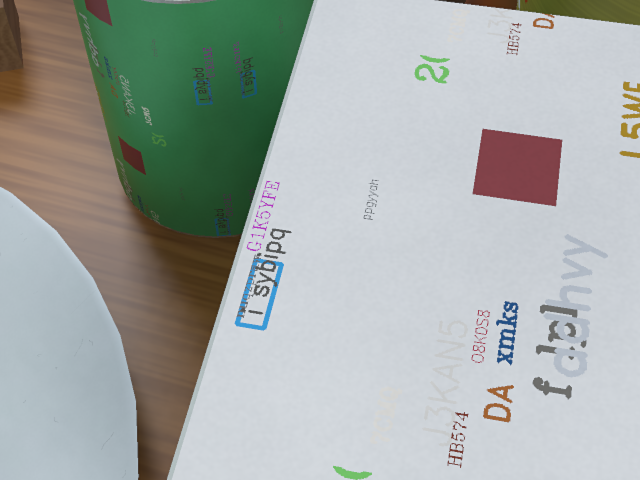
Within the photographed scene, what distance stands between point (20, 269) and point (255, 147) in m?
0.084

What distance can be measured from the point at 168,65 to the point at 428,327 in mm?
171

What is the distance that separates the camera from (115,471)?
29.5cm

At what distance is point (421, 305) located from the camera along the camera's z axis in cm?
14.7

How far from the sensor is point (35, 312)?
0.330 m

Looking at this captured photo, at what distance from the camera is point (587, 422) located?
13.6cm

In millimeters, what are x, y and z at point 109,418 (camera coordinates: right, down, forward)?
(-59, 50, 305)

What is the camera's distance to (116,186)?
37.8cm

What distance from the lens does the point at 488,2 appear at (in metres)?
0.359

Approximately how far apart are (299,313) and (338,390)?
1.3 cm

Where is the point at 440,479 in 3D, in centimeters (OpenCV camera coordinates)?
(1.5, 2.9, 13.2)

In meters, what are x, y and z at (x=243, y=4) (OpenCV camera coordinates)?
(-0.020, -0.062, 0.282)

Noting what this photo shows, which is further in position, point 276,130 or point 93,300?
point 93,300

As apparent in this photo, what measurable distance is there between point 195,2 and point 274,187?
0.132 metres

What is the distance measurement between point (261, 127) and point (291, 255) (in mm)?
173

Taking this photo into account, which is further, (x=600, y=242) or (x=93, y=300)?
(x=93, y=300)

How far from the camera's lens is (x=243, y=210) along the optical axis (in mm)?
349

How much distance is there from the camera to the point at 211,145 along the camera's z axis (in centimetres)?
32.2

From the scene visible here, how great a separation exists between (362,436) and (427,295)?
23 millimetres

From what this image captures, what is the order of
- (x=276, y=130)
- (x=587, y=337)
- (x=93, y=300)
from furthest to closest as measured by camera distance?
(x=93, y=300) > (x=276, y=130) > (x=587, y=337)

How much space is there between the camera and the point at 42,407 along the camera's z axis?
0.313 m

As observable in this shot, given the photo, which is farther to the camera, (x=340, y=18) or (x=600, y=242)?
(x=340, y=18)

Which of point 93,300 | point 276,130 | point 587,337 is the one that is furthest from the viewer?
point 93,300
